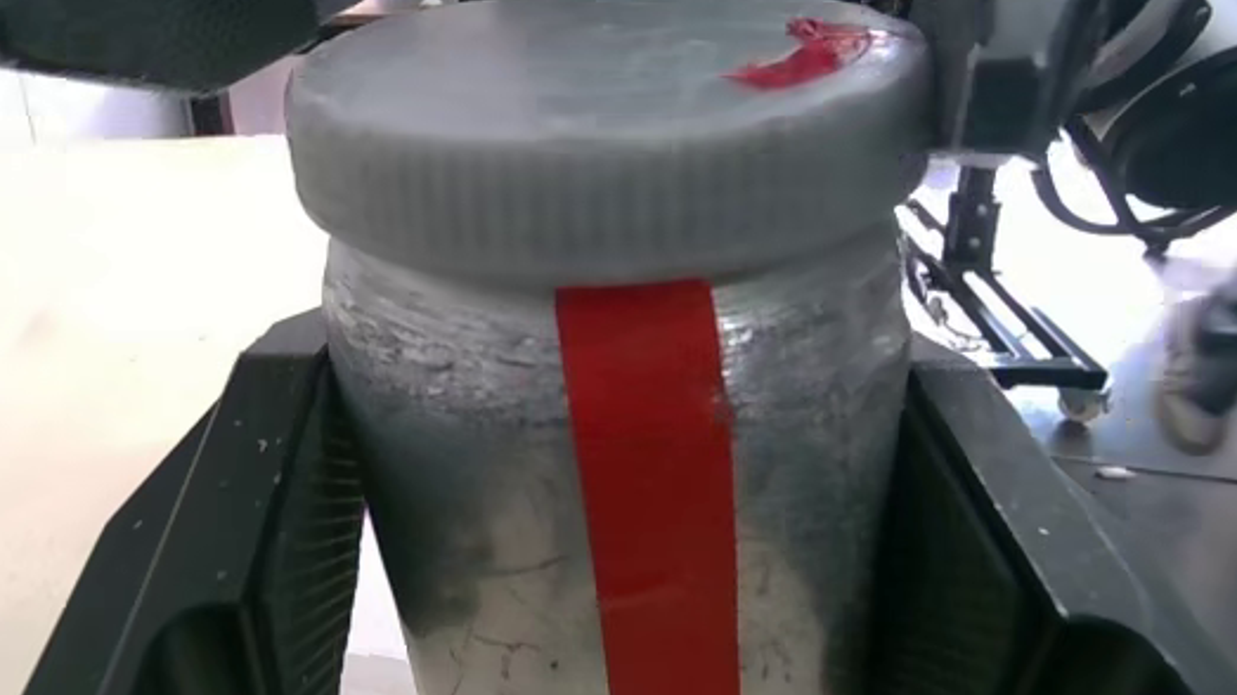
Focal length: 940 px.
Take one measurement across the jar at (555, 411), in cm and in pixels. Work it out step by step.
True span ~ 4.1 cm
Edges: (348, 411), (897, 411)
Span in pixels = 897 - 348 = 549 px
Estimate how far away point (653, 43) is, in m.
0.071
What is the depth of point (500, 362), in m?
0.061
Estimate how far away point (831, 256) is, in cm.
6.1
